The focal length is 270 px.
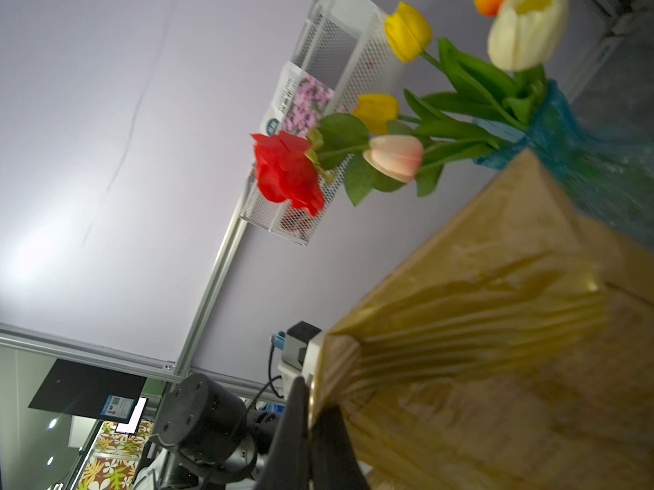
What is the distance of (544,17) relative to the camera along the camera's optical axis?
14.3 cm

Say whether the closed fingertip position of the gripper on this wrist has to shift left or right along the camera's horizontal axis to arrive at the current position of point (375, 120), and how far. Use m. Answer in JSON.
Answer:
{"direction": "right", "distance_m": 0.054}

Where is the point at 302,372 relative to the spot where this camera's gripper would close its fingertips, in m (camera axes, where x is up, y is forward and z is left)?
(-0.052, 0.140, 0.015)

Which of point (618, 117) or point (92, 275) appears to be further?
point (92, 275)

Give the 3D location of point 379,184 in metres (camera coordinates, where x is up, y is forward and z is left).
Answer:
(0.053, 0.259, -0.047)

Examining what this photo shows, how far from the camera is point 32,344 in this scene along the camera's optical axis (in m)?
0.57

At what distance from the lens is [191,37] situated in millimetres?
376

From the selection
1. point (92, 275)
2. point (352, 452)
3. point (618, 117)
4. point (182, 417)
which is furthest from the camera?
point (92, 275)

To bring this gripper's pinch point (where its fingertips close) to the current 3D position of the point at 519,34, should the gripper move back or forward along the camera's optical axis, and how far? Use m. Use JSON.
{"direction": "forward", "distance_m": 0.056}

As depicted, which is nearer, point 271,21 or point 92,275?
point 271,21

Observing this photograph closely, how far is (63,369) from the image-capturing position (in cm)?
63.9

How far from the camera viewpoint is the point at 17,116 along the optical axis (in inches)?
15.15

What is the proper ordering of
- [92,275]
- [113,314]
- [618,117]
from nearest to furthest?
[618,117]
[92,275]
[113,314]

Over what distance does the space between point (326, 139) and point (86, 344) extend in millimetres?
754

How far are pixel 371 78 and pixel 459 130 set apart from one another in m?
0.10

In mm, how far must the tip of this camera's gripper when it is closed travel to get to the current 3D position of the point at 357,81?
287

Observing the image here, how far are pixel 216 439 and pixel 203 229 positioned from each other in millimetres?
365

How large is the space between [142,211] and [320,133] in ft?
1.34

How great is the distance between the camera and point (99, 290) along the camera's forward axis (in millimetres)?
554

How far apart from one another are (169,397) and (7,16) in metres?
0.51

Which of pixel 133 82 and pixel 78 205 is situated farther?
pixel 78 205

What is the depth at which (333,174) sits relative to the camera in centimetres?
27.0

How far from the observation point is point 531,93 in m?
0.23

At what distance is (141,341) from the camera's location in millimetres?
642

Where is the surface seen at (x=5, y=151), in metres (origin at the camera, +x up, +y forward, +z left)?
(0.142, 0.403, 0.524)

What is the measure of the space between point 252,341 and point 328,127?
22.41 inches

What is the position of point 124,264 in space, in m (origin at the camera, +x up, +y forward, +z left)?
(-0.037, 0.533, 0.416)
